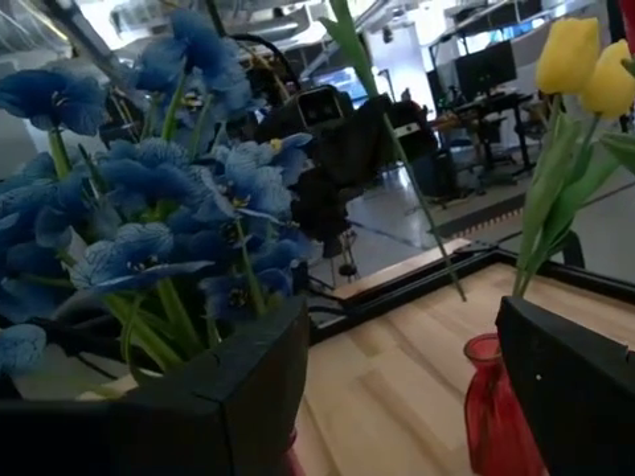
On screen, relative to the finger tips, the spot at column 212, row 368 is lower.
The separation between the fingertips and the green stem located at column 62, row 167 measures 5.6 in.
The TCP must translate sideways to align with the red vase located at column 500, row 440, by 3.5 in to the right.
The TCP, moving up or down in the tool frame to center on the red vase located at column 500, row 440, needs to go 7.7 in down.
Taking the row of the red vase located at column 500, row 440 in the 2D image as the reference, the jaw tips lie above it.
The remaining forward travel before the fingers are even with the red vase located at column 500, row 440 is 5.9 in.
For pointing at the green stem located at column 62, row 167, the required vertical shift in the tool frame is up.
